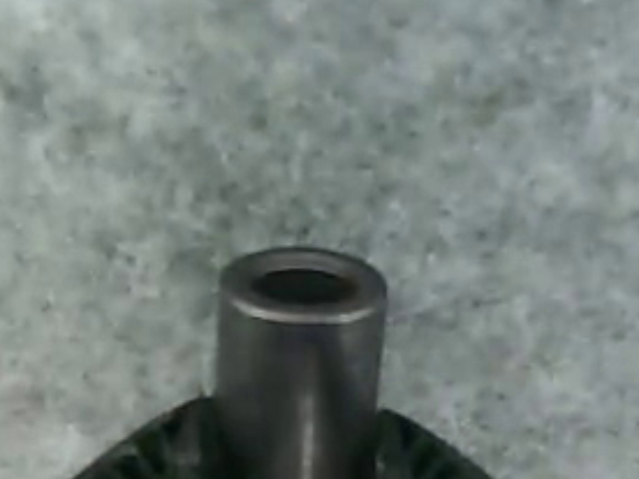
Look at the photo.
> Let me know the depth of the upright dark sleeve @ (297, 389). I need it in metres.
0.112m
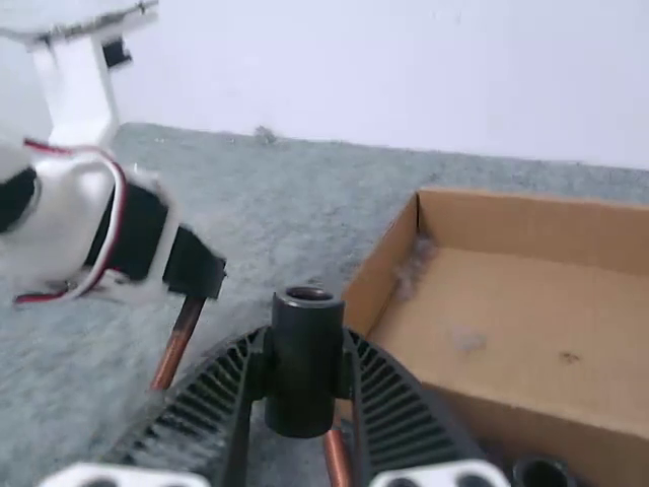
> Let me know the depth of the box @ (527, 294). I need it in metres.
0.265m
